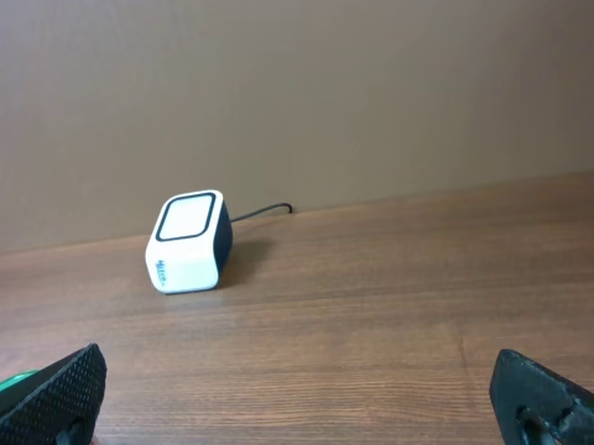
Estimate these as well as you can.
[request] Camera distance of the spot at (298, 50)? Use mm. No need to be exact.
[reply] 539 millimeters
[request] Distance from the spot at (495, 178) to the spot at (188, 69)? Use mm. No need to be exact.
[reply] 473 millimeters
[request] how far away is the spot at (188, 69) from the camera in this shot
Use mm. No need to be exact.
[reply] 568 millimeters
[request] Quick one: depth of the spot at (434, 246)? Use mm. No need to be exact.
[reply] 479 millimeters
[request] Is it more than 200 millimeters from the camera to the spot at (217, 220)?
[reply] yes
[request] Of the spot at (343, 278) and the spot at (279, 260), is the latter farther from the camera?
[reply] yes
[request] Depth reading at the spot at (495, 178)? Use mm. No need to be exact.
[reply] 589 millimeters
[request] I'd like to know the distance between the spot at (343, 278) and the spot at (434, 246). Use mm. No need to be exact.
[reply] 119 millimeters
